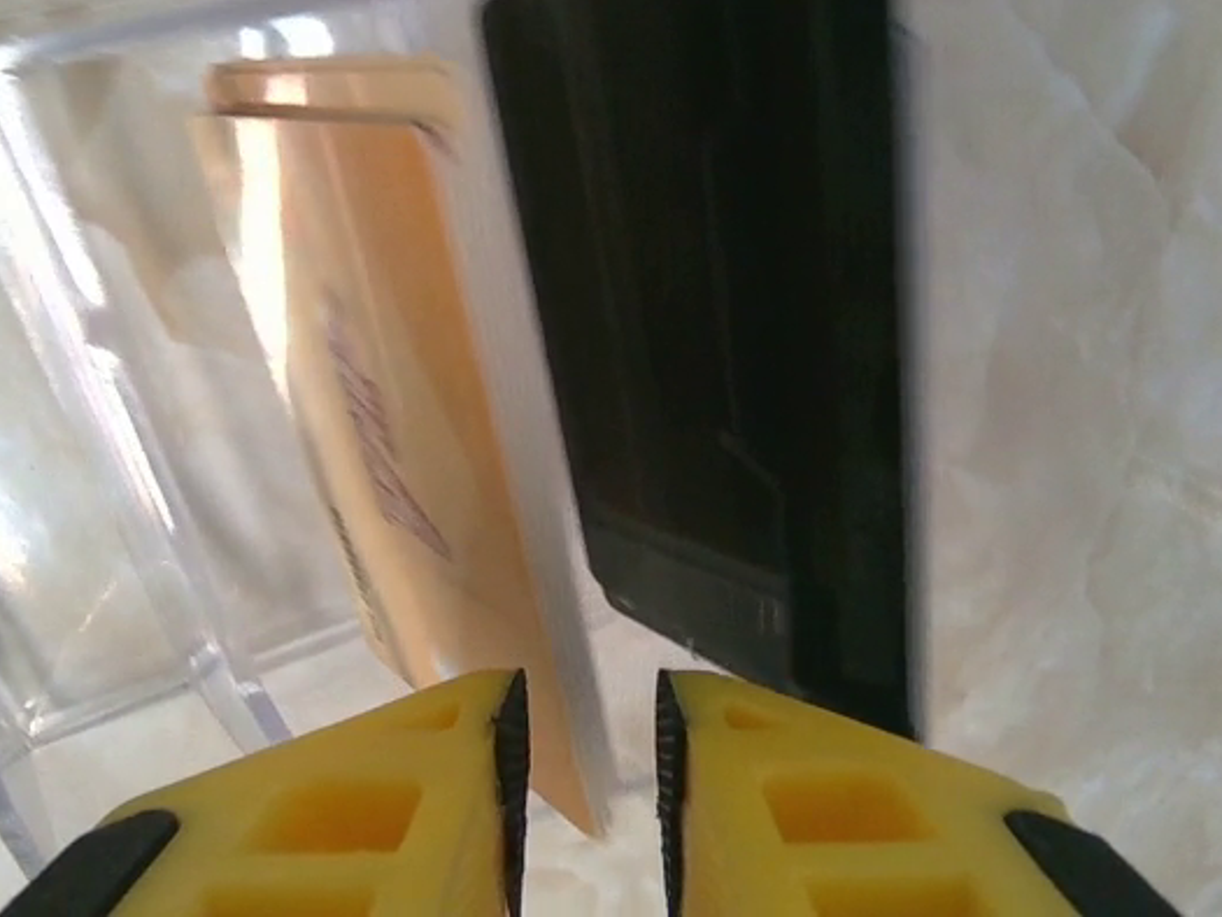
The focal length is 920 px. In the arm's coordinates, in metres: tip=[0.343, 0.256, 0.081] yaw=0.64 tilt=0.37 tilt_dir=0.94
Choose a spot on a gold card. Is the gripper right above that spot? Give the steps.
Gold card: pixel (392, 475)
Going straight down, the gripper lands at: (579, 686)
Error right in the image ≈ -0.015 m
Error up in the image ≈ 0.016 m
Image right, in the arm's axes = (cos(yaw), sin(yaw)) = (cos(0.64), sin(0.64)) = (0.802, 0.597)
Image up, in the arm's axes = (-sin(yaw), cos(yaw)) = (-0.597, 0.802)
Move = error right · image right + error up · image up = -0.015 · (0.802, 0.597) + 0.016 · (-0.597, 0.802) = (-0.022, 0.004) m
New position = tip + move = (0.343, 0.256) + (-0.022, 0.004) = (0.321, 0.260) m
Length of the move = √((-0.022)² + 0.004²) = 0.022 m
Lined up (within 0.02 m)? 0.022 ≥ 0.02, so no
